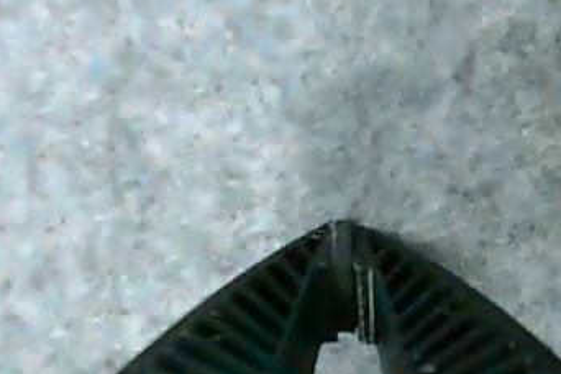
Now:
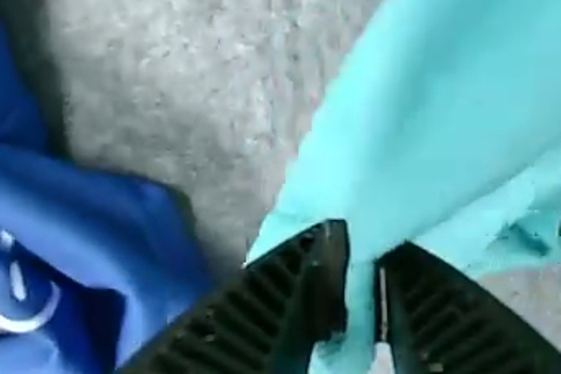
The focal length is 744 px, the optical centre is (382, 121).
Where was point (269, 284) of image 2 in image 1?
on the gripper
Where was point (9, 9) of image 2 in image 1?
out of view
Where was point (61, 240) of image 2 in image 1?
out of view
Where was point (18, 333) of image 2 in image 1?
out of view
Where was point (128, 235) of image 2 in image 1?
out of view
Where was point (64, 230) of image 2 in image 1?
out of view
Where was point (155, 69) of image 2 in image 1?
out of view
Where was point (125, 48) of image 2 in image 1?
out of view
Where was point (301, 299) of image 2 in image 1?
on the gripper
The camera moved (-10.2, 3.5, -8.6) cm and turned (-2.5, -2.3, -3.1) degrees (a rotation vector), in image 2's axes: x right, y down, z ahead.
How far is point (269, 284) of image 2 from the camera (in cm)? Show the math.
In image 1: it moves with the camera, so can't triangulate
Depth ≈ 10.9 cm
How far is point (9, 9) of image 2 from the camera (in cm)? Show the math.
In image 1: out of view, so can't triangulate
Depth ≈ 22.2 cm
